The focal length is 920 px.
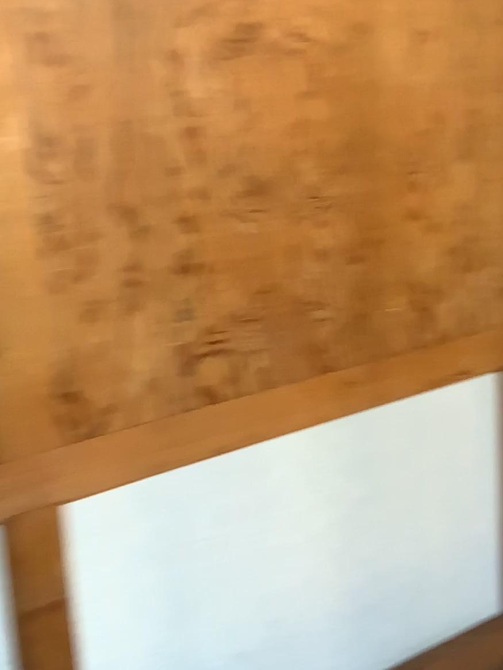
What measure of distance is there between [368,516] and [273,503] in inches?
11.2

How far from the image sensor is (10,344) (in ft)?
5.07

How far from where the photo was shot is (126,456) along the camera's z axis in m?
1.72

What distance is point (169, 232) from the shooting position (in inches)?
66.3

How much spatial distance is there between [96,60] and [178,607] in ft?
3.54

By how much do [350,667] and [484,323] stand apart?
0.86 metres

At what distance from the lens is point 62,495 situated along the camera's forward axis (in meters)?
1.66

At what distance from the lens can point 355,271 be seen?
1.95 meters

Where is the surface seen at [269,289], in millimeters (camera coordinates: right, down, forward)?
(35, -93, 1833)

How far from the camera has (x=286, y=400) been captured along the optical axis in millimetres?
1909

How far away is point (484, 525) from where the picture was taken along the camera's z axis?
2376mm

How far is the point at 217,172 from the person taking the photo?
5.63 feet

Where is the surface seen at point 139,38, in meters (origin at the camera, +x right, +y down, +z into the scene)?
(-0.20, -0.52, 1.58)

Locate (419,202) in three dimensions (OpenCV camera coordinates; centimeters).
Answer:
(37, -29, 202)

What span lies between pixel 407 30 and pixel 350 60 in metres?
0.17

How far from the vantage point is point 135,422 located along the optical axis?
1.72m

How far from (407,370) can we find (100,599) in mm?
828
